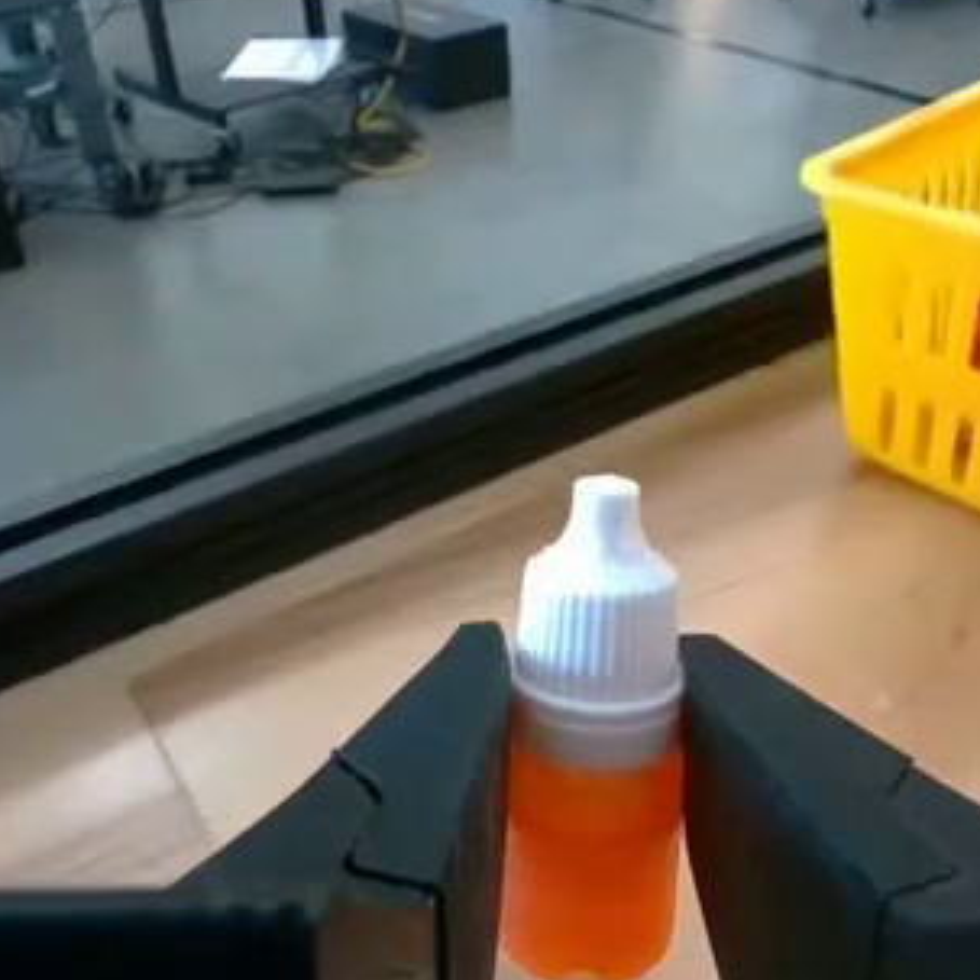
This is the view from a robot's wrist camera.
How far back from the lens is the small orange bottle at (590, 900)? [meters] Around 0.097 meters.
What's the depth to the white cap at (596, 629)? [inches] Somewhere near 3.5 inches.
